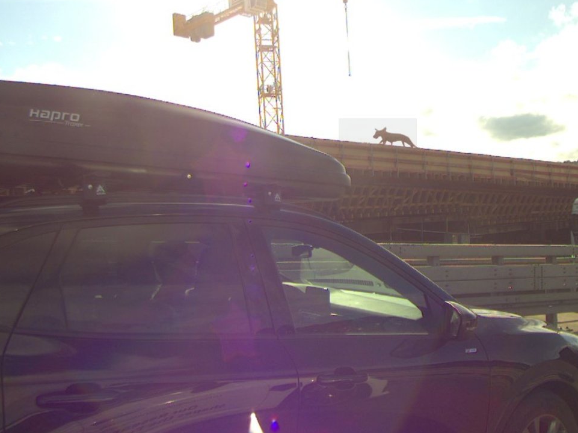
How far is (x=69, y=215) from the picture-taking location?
204 cm

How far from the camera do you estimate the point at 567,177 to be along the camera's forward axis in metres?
38.4

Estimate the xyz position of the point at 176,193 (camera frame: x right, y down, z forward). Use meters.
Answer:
(-0.49, -0.09, 2.52)

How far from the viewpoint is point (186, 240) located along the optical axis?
2111 mm

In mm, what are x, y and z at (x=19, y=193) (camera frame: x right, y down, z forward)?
(-925, -75, 1976)

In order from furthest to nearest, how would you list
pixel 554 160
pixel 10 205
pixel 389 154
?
pixel 554 160
pixel 389 154
pixel 10 205

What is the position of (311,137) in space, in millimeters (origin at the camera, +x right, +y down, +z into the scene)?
(973, -3430, 27152)

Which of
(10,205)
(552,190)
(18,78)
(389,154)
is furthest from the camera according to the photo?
(552,190)

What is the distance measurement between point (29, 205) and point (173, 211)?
0.53m

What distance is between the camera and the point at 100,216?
2081mm

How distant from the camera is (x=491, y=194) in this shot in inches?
1477

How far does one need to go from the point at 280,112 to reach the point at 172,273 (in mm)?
58425

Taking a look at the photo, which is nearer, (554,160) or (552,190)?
(554,160)

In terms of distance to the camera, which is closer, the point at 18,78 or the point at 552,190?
the point at 18,78

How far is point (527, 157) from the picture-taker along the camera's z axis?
119 ft

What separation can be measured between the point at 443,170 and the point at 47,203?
103 feet

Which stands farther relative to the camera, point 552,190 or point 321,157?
point 552,190

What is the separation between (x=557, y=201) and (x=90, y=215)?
46613mm

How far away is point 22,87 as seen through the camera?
7.05 feet

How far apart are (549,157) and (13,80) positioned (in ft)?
129

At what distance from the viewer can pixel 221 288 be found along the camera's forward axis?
98.2 inches

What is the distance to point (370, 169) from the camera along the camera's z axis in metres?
29.0

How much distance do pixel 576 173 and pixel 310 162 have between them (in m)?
21.2
